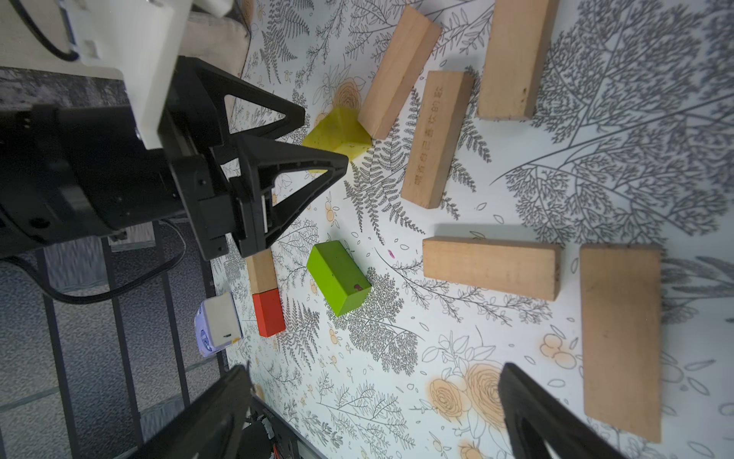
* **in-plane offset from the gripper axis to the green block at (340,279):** Left: 2.9 centimetres, down: 5.1 centimetres.
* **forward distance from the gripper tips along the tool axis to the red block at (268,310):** 22.4 centimetres.
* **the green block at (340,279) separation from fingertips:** 13.8 centimetres.
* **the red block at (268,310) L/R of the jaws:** Left.
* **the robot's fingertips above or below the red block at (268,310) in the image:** Below.
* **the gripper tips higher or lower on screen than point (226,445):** Higher.
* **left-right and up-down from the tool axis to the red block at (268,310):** Left: 15.1 centimetres, down: 17.6 centimetres.
